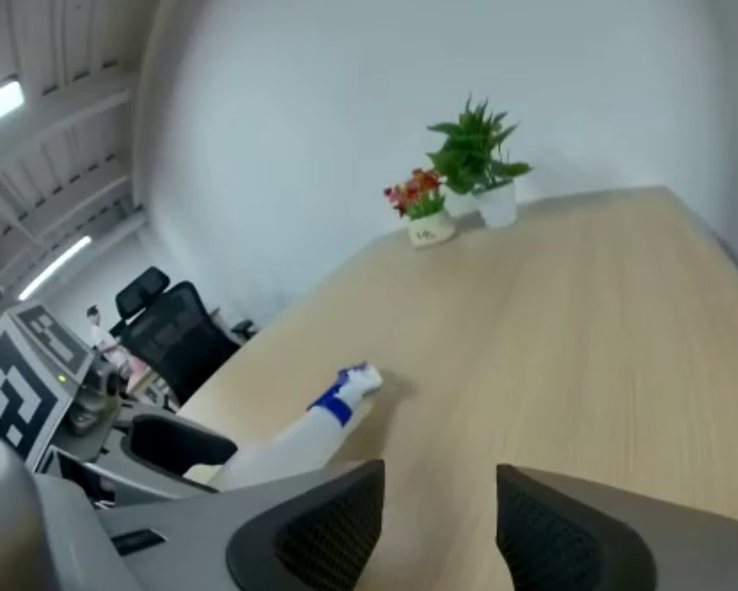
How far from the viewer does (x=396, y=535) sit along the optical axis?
16.6cm

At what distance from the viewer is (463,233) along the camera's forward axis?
72.1cm

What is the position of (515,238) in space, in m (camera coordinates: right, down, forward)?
(0.317, -0.135, 0.538)

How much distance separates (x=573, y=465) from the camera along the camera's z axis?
13.8 cm

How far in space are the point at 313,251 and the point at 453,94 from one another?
0.972 meters

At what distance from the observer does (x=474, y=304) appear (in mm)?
396

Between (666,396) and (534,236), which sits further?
(534,236)

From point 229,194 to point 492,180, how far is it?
1.520m

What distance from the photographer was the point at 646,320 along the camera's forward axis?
19.8cm

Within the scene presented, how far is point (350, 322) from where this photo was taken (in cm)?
56.4

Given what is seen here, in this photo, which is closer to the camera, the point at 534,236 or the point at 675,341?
the point at 675,341

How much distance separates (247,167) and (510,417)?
1.633 meters

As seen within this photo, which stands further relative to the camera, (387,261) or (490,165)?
(387,261)

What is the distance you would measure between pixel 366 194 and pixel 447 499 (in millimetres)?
1111

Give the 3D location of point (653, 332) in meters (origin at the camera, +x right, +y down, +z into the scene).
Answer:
(0.292, 0.029, 0.181)

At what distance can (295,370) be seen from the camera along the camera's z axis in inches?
19.73

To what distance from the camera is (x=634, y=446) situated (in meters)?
0.119
